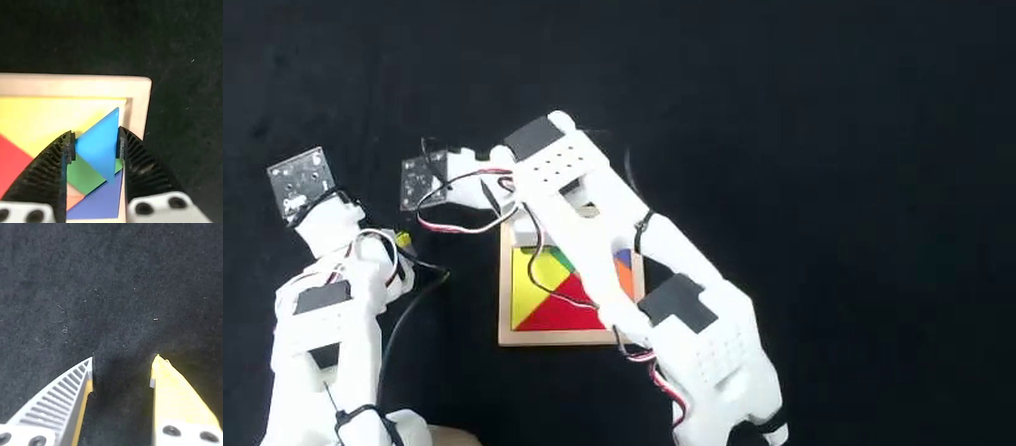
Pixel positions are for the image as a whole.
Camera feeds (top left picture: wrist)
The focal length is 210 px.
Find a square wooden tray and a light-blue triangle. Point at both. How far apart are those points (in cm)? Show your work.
Square wooden tray: at (55, 84), depth ≈ 12.6 cm
Light-blue triangle: at (97, 148), depth ≈ 12.8 cm
Difference in the image plane ≈ 4.6 cm
Depth difference = 12.8 − 12.6 = 0.2 cm
Total distance = √(difference in the image plane² + depth difference²) = √(4.6² + 0.2²) = 4.6 cm
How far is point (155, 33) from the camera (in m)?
0.128
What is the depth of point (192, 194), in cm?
18.4
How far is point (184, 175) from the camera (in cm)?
17.5
